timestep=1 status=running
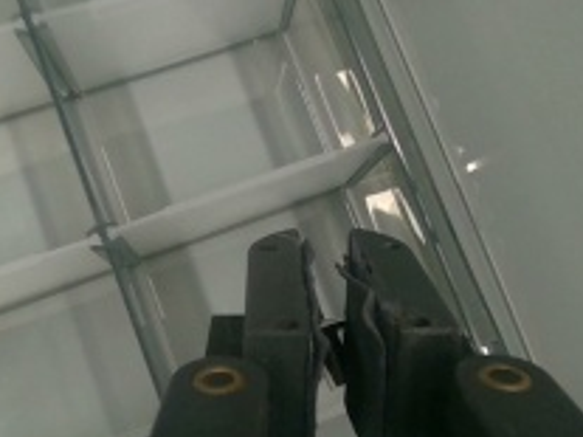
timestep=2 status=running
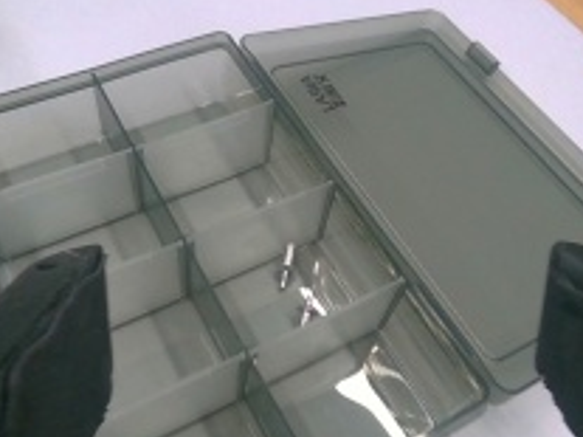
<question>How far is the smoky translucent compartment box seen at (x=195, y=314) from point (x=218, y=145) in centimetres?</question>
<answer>7.3 cm</answer>
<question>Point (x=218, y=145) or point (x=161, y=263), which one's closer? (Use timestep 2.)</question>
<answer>point (x=161, y=263)</answer>
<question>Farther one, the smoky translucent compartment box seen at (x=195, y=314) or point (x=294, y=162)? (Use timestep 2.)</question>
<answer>point (x=294, y=162)</answer>
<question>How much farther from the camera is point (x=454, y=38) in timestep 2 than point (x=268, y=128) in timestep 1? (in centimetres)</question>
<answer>18.1 cm</answer>
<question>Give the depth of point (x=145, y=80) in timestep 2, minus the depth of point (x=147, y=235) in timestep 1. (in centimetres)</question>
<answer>14.6 cm</answer>
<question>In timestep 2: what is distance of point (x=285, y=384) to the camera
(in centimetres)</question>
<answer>23.3 cm</answer>
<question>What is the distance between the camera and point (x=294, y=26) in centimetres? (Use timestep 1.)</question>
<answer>17.5 cm</answer>
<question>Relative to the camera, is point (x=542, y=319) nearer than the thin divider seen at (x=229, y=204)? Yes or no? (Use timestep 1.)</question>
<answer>no</answer>
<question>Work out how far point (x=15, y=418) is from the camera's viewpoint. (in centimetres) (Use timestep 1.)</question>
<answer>14.9 cm</answer>
